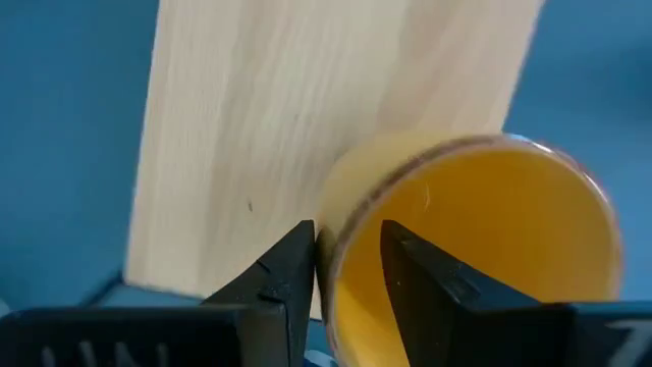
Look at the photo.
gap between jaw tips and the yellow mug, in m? ~0.06 m
